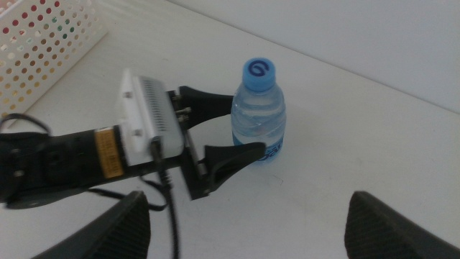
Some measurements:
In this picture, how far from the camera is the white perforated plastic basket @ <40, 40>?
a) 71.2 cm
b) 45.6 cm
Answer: b
